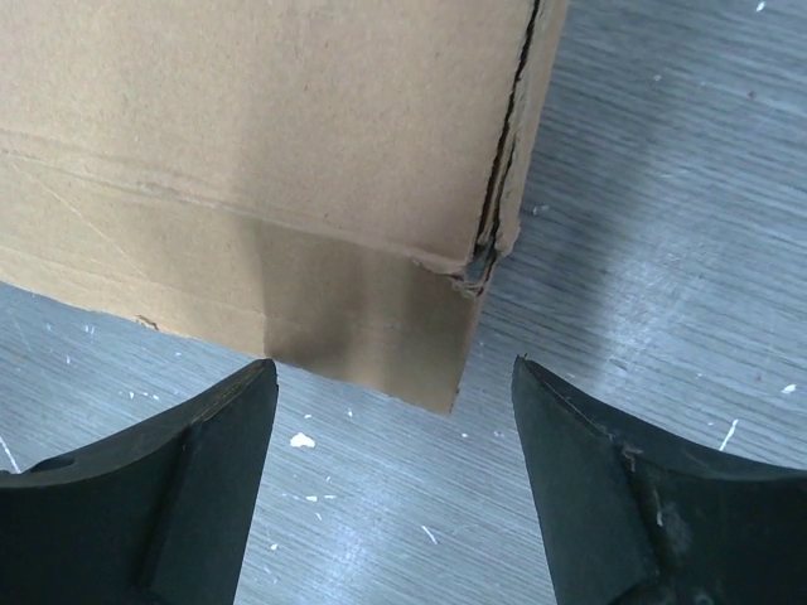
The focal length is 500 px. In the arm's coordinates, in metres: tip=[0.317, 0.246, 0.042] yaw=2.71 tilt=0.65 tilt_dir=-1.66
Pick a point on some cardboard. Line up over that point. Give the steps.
Cardboard: at (281, 179)
Going straight down, the gripper lands at: (411, 337)
Error right in the picture ≈ -0.013 m
Error up in the picture ≈ 0.056 m
Picture right, in the arm's axes = (cos(yaw), sin(yaw)) = (cos(2.71), sin(2.71)) = (-0.908, 0.418)
Picture up, in the arm's axes = (-sin(yaw), cos(yaw)) = (-0.418, -0.908)
Move = error right × picture right + error up × picture up = -0.013 × (-0.908, 0.418) + 0.056 × (-0.418, -0.908) = (-0.012, -0.056) m
Target = tip + move = (0.317, 0.246) + (-0.012, -0.056) = (0.305, 0.190) m
Distance to move = √((-0.012)² + (-0.056)²) = 0.057 m
Lined up already (within 0.02 m)? 0.057 ≥ 0.02, so no
